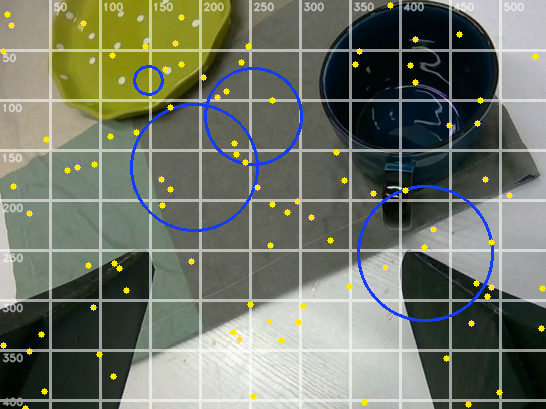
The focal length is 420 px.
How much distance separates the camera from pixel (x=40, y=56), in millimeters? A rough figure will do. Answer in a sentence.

The depth is 429 millimetres.

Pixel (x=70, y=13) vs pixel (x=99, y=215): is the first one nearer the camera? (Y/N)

N.

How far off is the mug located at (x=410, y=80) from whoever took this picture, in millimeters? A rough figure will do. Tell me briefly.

Looks like 283 millimetres.

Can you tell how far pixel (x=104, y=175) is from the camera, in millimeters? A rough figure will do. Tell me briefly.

Roughly 366 millimetres from the viewpoint.

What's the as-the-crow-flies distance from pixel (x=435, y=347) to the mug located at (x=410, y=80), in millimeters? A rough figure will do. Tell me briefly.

214 millimetres

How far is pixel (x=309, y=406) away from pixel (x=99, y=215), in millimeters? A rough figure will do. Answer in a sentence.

It comes to 228 millimetres.

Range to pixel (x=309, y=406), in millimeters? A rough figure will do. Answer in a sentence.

Its depth is about 272 millimetres.

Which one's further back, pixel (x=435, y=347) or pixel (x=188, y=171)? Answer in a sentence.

That's pixel (x=188, y=171).

